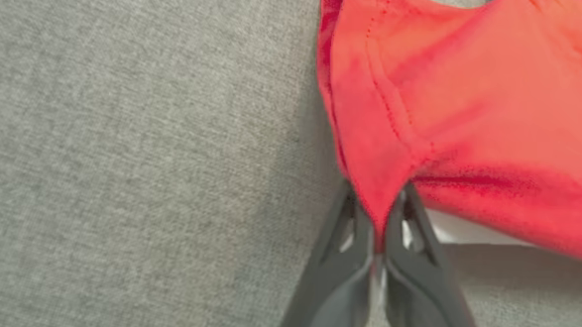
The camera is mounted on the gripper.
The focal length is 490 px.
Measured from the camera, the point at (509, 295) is 0.159 metres away.
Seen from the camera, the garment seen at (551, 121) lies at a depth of 0.171 metres.
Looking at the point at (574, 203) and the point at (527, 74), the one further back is the point at (527, 74).
